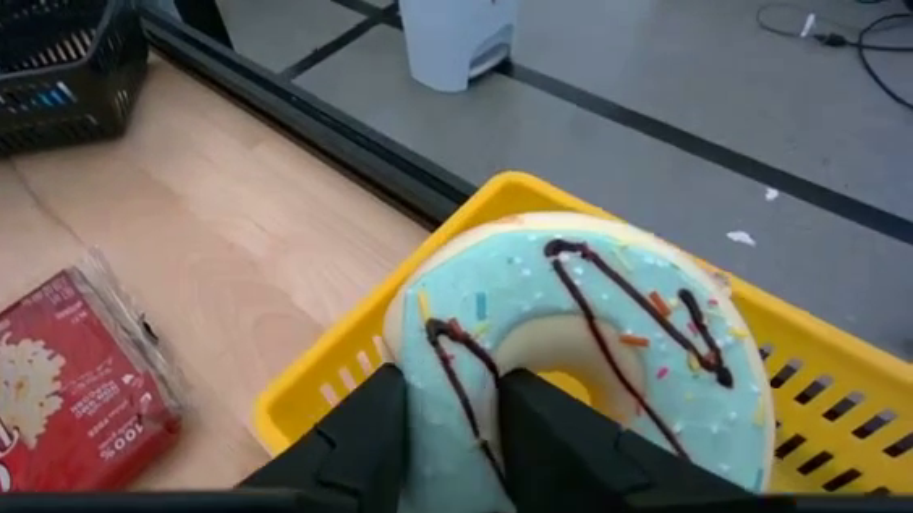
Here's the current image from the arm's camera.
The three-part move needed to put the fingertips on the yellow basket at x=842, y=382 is ten centimetres to the right, one centimetre down and two centimetres forward.
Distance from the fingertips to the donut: three centimetres.
